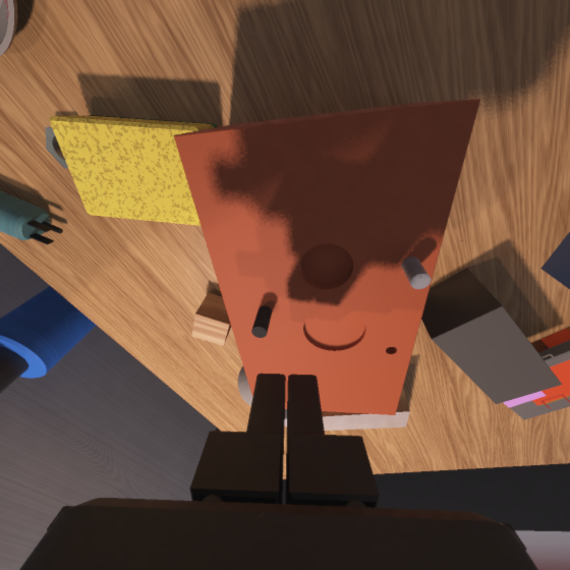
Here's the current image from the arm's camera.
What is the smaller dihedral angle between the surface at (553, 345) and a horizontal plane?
90°

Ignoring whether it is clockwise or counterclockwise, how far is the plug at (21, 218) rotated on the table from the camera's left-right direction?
26°

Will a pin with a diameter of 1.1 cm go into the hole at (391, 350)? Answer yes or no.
no

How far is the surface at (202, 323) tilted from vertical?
90°

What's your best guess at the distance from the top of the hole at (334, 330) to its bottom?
0.3 cm

